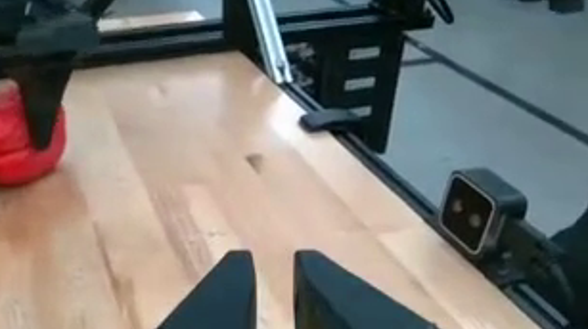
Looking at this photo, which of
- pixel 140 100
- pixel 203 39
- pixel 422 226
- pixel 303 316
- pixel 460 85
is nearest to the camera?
pixel 303 316

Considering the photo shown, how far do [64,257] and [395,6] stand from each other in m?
0.60

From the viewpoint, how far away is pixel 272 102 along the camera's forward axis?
64.9 cm

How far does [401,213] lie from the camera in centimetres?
48.6

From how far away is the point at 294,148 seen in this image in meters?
0.57

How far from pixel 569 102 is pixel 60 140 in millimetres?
2785

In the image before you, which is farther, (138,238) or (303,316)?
(138,238)

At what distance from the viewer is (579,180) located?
2.32 m

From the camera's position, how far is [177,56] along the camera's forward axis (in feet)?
2.44

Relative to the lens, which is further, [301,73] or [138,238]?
[301,73]

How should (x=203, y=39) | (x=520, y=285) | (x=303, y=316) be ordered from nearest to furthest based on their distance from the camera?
1. (x=303, y=316)
2. (x=520, y=285)
3. (x=203, y=39)

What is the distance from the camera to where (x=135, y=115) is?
1.972ft

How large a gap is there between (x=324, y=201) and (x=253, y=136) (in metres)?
0.12

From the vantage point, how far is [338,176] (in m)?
0.53

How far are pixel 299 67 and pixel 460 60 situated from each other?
2.60m

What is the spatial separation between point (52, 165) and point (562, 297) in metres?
0.37

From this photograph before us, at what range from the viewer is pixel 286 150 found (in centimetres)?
56.3

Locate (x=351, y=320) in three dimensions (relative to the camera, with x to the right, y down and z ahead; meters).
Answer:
(0.007, 0.019, 0.079)

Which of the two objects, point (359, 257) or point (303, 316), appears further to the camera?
point (359, 257)

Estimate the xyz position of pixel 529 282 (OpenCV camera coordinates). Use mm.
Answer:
(146, 74, 412)

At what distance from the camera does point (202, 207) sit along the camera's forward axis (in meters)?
0.47

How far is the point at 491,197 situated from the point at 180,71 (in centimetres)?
41.0

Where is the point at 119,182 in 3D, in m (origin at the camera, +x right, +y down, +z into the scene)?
(-0.143, 0.015, 0.494)
